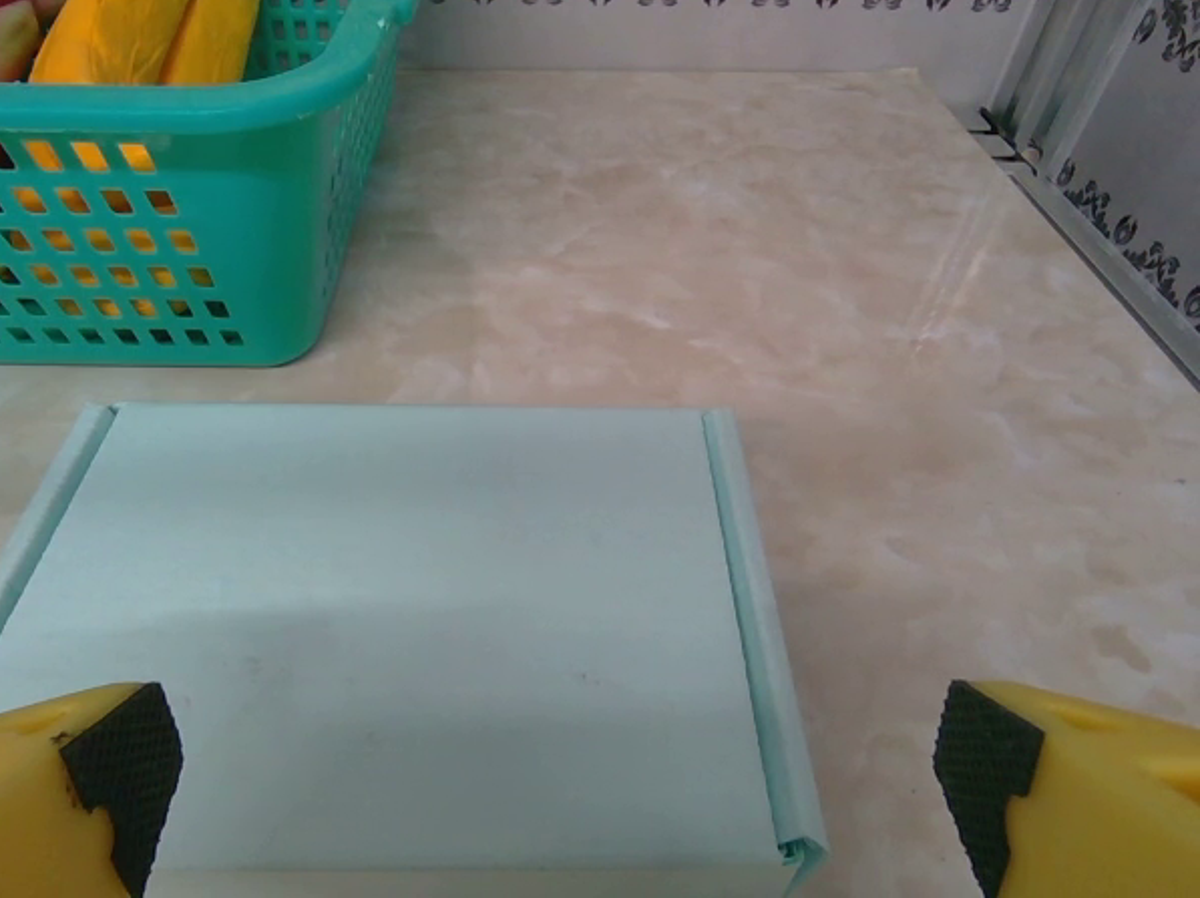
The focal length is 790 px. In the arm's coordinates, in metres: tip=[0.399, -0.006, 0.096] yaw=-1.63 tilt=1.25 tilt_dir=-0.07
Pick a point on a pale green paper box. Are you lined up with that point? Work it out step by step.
Pale green paper box: pixel (398, 617)
Going straight down, the gripper lands at: (557, 842)
Offset right in the image ≈ -0.029 m
Offset up in the image ≈ 0.039 m
Image right, in the arm's axes = (cos(yaw), sin(yaw)) = (cos(-1.63), sin(-1.63)) = (-0.059, -0.998)
Image up, in the arm's axes = (-sin(yaw), cos(yaw)) = (0.998, -0.059)
Move = offset right × image right + offset up × image up = -0.029 × (-0.059, -0.998) + 0.039 × (0.998, -0.059) = (0.041, 0.027) m
Target = tip + move = (0.399, -0.006) + (0.041, 0.027) = (0.440, 0.021) m
Length of the move = √(0.041² + 0.027²) = 0.049 m
Lined up (within 0.02 m)? 0.049 ≥ 0.02, so no
